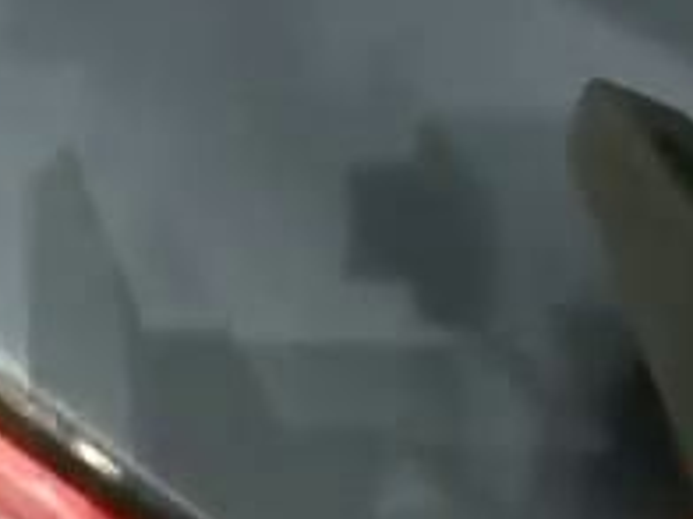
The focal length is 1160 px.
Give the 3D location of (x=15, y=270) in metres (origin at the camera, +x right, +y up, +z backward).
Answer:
(-0.072, -0.003, -0.248)

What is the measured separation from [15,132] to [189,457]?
82 millimetres

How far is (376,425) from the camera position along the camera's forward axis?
0.833 feet

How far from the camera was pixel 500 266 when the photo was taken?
0.872ft

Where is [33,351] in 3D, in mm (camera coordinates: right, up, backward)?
(-67, -21, -245)

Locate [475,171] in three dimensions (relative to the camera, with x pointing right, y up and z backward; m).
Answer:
(0.027, 0.020, -0.270)

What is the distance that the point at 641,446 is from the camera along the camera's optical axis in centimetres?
26.2

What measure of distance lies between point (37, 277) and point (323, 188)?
0.067 meters

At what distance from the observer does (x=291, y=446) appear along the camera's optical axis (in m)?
0.250

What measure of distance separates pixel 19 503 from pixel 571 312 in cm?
12.4

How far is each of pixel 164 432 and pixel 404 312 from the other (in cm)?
5.7

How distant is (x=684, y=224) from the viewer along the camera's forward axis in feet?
0.369

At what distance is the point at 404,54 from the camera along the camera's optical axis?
274mm

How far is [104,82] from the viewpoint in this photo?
0.261 meters

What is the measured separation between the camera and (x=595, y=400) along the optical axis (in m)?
0.263

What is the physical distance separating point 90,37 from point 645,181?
173 mm

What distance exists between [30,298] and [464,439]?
0.095m

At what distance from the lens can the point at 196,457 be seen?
24.6 cm
